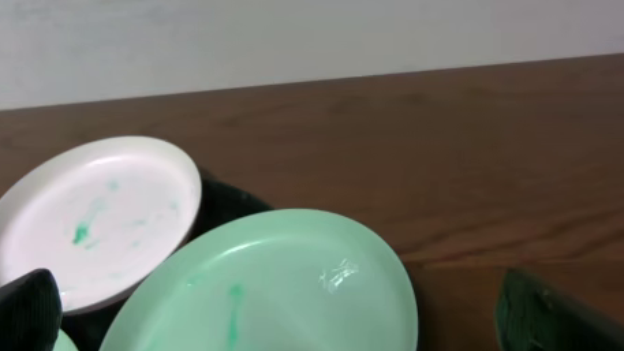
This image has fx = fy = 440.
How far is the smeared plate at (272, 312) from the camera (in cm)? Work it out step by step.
Physical size: about 17.6 cm
Edge pixels: (127, 301), (414, 301)
Size in the image = 414 - 127 = 287 px
Distance = focal length * physical size / size in the image = 440 * 17.6 / 287 = 27.0 cm
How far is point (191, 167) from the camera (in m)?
0.380
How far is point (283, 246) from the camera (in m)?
0.304
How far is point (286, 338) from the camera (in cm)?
25.6
